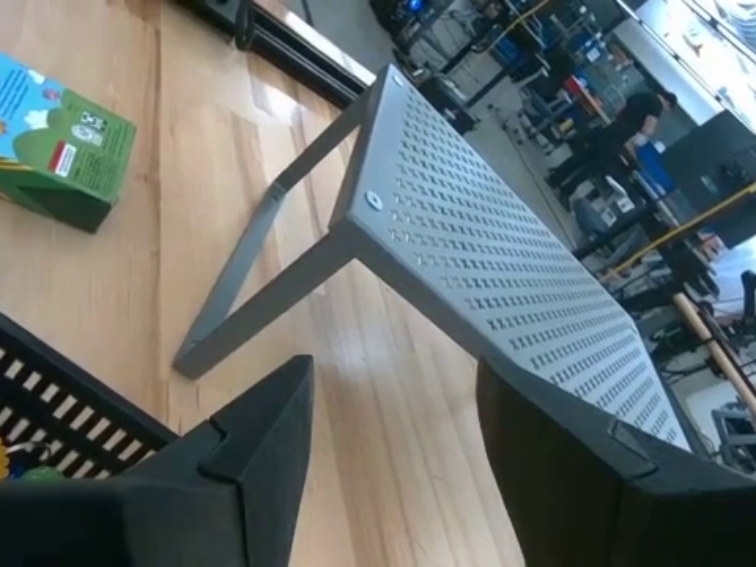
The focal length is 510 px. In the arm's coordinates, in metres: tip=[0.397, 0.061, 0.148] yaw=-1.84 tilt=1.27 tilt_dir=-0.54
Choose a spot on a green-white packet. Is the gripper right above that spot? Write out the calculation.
Green-white packet: at (7, 117)
Going straight down, the gripper lands at: (100, 566)
Error right in the image ≈ -0.121 m
Error up in the image ≈ 0.166 m
Image right, in the arm's axes = (cos(yaw), sin(yaw)) = (cos(-1.84), sin(-1.84)) = (-0.266, -0.964)
Image up, in the arm's axes = (-sin(yaw), cos(yaw)) = (0.964, -0.266)
Move = error right × image right + error up × image up = -0.121 × (-0.266, -0.964) + 0.166 × (0.964, -0.266) = (0.192, 0.072) m
Target = tip + move = (0.397, 0.061) + (0.192, 0.072) = (0.589, 0.133) m
Distance to move = √(0.192² + 0.072²) = 0.205 m
Lined up (within 0.02 m)? 0.205 ≥ 0.02, so no
